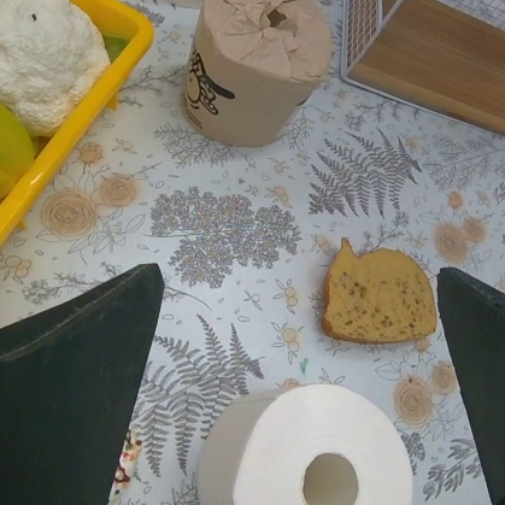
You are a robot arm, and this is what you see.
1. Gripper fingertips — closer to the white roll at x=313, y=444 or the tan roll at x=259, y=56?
white roll
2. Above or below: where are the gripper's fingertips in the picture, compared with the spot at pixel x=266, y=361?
above
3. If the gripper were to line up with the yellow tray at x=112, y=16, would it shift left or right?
left
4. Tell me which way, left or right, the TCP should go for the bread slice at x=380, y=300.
right
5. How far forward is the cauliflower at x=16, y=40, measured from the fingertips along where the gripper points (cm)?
20.1
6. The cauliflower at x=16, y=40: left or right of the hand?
left
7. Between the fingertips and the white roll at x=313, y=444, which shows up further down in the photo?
the white roll at x=313, y=444
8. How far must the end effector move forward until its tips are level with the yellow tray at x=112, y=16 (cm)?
28.3
